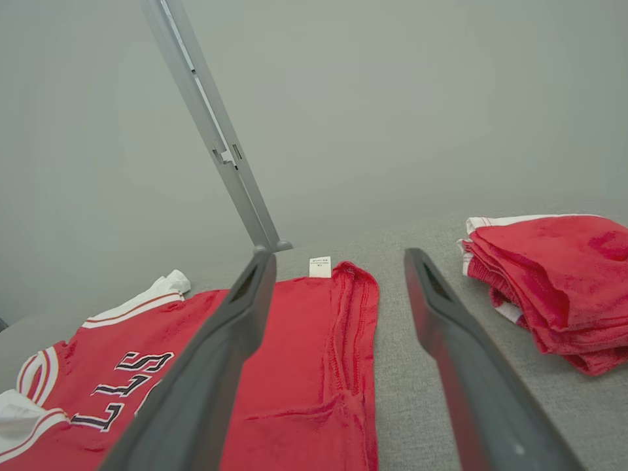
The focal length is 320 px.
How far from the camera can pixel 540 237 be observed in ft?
0.88

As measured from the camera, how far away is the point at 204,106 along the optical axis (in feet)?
2.35

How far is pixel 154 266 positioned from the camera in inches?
37.03

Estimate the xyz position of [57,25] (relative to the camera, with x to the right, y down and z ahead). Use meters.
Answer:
(-0.538, -0.442, 0.666)

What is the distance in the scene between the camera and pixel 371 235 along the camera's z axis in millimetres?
473

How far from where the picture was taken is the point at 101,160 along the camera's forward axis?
31.55 inches

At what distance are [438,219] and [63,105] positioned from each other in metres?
0.86

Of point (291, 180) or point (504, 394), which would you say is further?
point (291, 180)

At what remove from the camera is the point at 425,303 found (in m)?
0.08

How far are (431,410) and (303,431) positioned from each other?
0.09 meters

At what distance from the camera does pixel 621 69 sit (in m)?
0.59

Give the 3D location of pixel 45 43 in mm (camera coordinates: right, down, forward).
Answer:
(-579, -414, 685)

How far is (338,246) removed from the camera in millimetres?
471

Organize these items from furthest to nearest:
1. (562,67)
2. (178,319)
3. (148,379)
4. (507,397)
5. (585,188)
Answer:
(585,188)
(562,67)
(178,319)
(148,379)
(507,397)

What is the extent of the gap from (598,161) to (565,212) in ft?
1.53

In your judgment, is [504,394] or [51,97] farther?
[51,97]

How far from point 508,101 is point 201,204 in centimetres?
74.3

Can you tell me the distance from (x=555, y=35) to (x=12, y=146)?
125.1 cm

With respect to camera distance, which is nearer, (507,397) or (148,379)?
(507,397)

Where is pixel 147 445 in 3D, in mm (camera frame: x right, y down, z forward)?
(-27, 34, 53)

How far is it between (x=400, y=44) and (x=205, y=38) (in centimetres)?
39.3

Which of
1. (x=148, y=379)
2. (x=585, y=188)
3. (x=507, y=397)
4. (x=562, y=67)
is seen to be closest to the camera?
(x=507, y=397)

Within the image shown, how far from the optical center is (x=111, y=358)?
1.230ft
